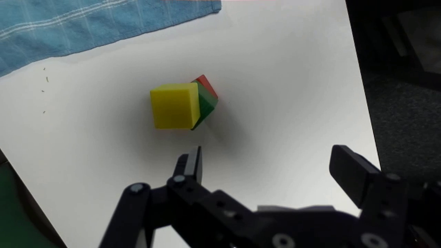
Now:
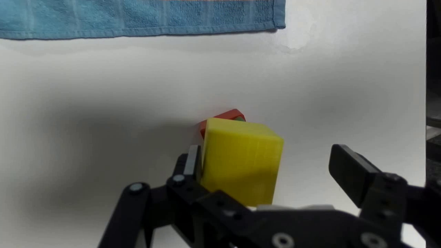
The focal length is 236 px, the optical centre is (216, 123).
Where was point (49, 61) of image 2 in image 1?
[83, 65]
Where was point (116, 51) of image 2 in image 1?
[119, 51]
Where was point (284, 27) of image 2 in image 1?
[220, 9]
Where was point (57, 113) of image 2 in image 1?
[95, 97]
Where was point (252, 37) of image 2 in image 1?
[203, 20]
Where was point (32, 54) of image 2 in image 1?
[73, 63]
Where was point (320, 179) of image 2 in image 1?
[276, 116]
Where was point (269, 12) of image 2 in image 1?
[209, 0]
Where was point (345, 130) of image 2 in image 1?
[288, 76]
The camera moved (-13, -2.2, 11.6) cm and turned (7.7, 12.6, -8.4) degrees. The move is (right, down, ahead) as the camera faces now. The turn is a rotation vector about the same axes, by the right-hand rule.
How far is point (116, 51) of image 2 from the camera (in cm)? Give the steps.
Match in image 1: (119, 51)
Lens distortion: small
Corrected for the turn = (119, 51) rotated by (-7.7, -12.6, 8.4) degrees = (67, 60)
Disparity in x = 67 − 116 = -49 px
Pixels from centre = 67 − 216 = -149 px
Depth = (focal length × move right − pixels from centre × move ahead) ÷ disparity = (236 × (-13) − (-149) × 11.6) ÷ (-49) = (-3068 − (-1728.4)) ÷ (-49) = -1339.6 ÷ (-49) = 27.3 cm
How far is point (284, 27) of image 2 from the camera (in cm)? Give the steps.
Match in image 1: (220, 9)
Lens distortion: small
Corrected for the turn = (220, 9) rotated by (-7.7, -12.6, 8.4) degrees = (183, 43)
Disparity in x = 183 − 284 = -101 px
Pixels from centre = 183 − 216 = -33 px
Depth = (focal length × move right − pixels from centre × move ahead) ÷ disparity = (236 × (-13) − (-33) × 11.6) ÷ (-101) = (-3068 − (-382.8)) ÷ (-101) = -2685.2 ÷ (-101) = 26.6 cm
